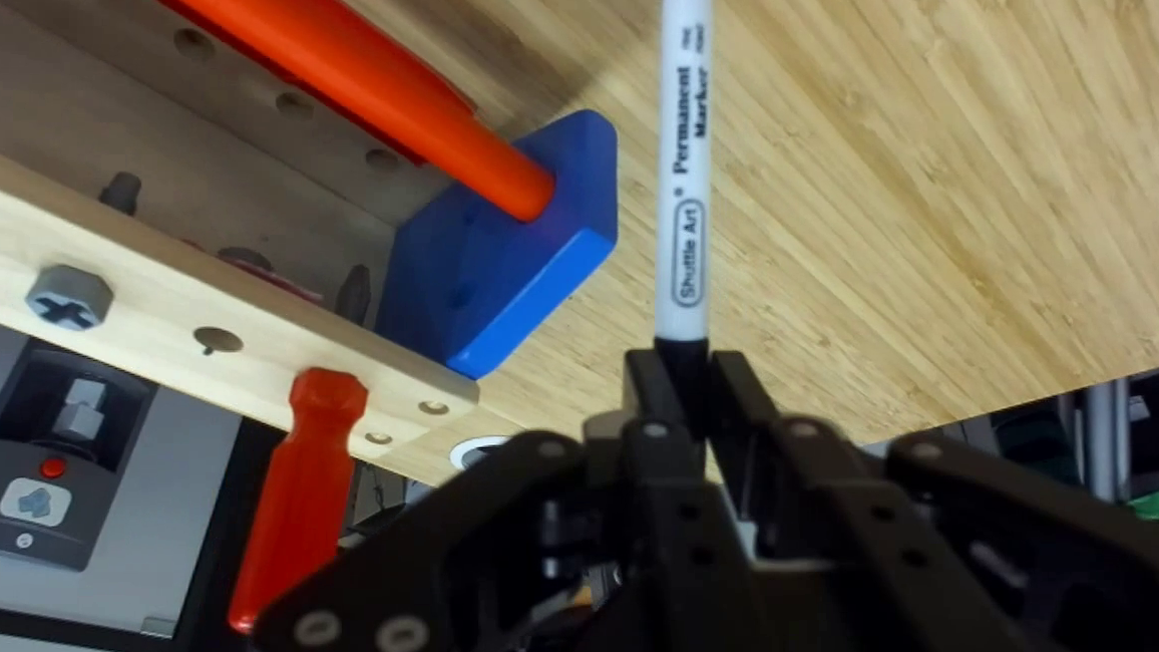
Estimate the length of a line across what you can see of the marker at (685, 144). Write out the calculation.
Physical size ≈ 1.1 cm
Endpoints: (660, 144), (709, 145)
Size in the image = √((709 - 660)² + (145 - 144)²) = 49 px
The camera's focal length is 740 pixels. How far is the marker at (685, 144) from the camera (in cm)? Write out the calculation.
Distance = focal length · physical size / size in the image = 740 · 1.1 / 49 = 16.6 cm
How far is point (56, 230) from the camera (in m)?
0.187
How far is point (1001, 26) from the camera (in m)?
0.261
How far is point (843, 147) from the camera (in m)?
0.311
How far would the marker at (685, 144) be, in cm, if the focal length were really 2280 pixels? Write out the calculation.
Distance = focal length · physical size / size in the image = 2280 · 1.1 / 49 = 51.2 cm
